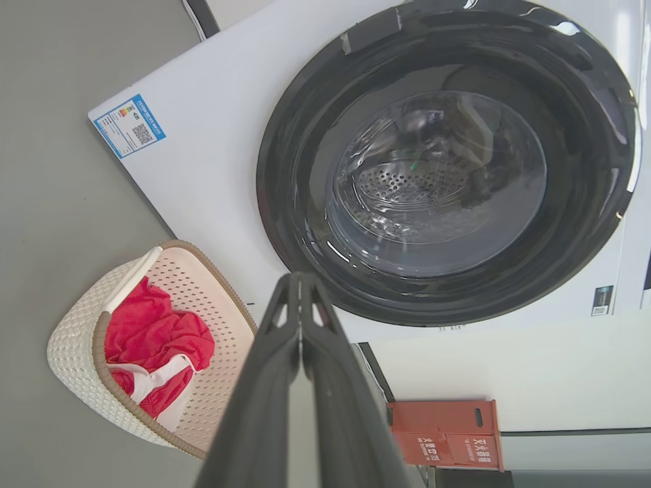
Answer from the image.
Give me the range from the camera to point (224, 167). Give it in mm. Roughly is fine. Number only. 518
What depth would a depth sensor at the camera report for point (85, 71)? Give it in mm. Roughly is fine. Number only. 536
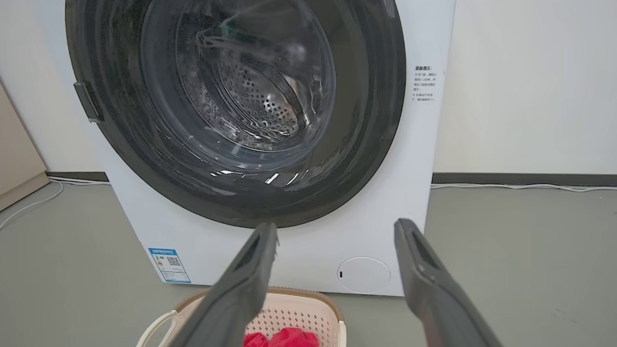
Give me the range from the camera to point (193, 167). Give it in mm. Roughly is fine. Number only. 523
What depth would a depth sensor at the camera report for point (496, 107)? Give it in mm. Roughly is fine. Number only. 783
